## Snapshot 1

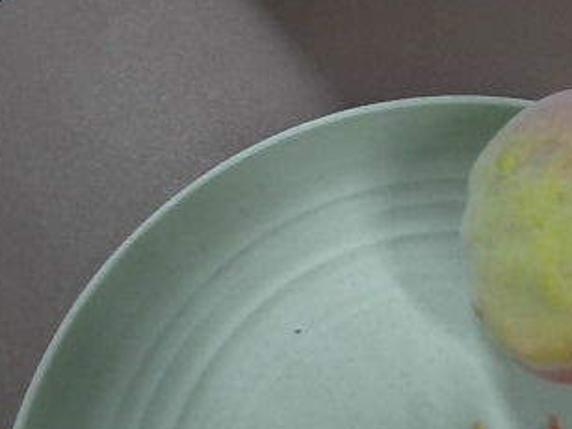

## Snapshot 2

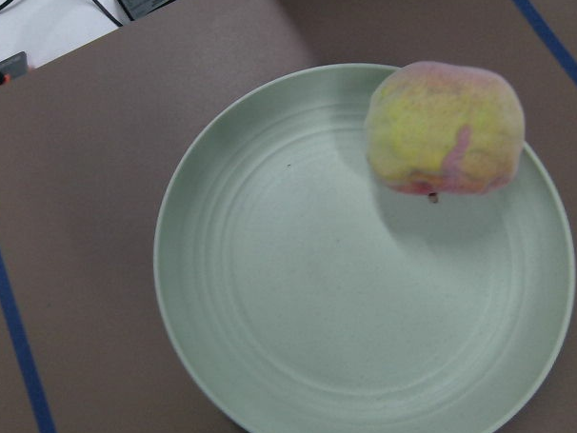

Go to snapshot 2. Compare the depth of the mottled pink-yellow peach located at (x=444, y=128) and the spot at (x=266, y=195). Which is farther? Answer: the spot at (x=266, y=195)
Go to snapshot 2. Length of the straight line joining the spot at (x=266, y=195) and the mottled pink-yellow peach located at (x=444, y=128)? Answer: 120 mm
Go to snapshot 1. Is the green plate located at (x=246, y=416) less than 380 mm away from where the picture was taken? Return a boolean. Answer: true
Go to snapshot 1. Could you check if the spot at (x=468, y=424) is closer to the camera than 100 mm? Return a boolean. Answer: false
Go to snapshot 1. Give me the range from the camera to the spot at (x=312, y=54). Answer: 289 mm
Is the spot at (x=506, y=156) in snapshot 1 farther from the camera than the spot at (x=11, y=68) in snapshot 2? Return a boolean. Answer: false
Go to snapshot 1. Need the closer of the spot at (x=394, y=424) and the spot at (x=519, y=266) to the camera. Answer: the spot at (x=519, y=266)
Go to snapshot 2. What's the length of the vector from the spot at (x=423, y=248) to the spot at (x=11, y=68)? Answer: 432 mm
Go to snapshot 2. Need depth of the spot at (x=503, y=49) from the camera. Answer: 296 mm
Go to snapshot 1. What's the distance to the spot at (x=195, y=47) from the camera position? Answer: 295 mm
